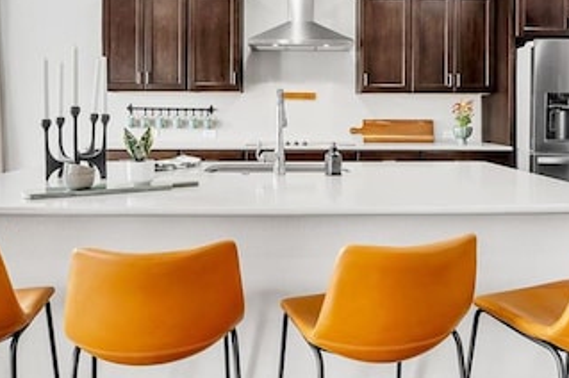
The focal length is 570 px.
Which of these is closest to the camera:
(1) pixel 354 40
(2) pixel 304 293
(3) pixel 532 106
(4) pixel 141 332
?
(4) pixel 141 332

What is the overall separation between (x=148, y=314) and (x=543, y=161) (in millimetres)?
3642

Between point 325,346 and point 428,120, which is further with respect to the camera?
point 428,120

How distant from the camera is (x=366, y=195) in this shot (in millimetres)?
1950

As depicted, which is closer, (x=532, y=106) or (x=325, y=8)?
(x=532, y=106)

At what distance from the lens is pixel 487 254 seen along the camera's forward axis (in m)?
2.07

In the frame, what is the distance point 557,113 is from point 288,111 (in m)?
2.27

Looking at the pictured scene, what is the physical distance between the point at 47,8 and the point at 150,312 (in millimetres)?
4562

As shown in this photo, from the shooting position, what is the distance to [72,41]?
17.2 feet

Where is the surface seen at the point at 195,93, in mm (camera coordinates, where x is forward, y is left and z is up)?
(5231, 813, 884)

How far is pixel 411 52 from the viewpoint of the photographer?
4.85 meters

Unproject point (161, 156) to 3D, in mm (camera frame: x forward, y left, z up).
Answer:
(4855, 1024, 290)

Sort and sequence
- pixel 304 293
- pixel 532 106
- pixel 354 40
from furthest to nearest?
pixel 354 40 > pixel 532 106 > pixel 304 293

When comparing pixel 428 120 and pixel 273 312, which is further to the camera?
pixel 428 120

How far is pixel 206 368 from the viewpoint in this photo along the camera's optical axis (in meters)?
2.12

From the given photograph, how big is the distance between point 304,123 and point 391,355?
3.85m

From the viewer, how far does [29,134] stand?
17.5 feet

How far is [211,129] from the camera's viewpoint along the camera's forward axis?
17.3 feet

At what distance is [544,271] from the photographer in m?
2.07

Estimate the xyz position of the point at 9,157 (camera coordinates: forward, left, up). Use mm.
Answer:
(5361, 2506, 305)

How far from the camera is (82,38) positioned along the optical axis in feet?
17.1

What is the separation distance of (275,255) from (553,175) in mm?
3021

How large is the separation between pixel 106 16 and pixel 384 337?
416 cm
